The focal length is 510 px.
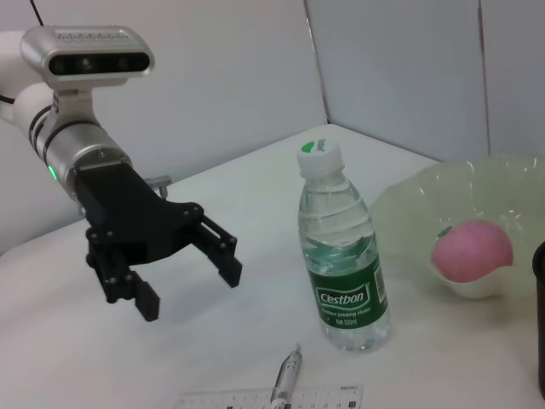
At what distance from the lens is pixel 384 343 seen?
1.433 feet

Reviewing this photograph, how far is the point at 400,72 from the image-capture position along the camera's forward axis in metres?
0.718

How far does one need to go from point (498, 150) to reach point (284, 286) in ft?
0.965

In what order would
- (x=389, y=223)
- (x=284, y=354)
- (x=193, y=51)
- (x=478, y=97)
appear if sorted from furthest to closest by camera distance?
(x=193, y=51), (x=478, y=97), (x=389, y=223), (x=284, y=354)

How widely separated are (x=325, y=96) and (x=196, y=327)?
22.72 inches

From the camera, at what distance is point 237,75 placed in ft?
2.934

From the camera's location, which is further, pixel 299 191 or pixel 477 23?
pixel 299 191

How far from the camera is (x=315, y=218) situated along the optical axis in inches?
15.26

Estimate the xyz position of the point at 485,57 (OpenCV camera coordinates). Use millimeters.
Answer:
(224, -161, 563)

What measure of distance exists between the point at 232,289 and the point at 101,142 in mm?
220

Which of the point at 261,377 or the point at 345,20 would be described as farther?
the point at 345,20

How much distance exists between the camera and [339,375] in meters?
0.418

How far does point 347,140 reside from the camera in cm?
87.5

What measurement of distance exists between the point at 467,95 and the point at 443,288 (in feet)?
0.838

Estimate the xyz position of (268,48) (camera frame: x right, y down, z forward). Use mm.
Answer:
(-17, -273, 896)

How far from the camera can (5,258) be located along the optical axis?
0.784 m

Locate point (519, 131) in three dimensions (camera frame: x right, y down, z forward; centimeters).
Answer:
(25.9, -8.0, 56.2)

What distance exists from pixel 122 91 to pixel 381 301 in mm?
600

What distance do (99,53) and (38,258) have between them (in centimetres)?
48.1

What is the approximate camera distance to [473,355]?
40.3cm

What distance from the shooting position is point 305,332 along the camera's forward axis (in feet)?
1.552

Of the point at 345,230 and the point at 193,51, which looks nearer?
the point at 345,230

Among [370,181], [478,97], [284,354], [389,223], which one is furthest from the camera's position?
[370,181]
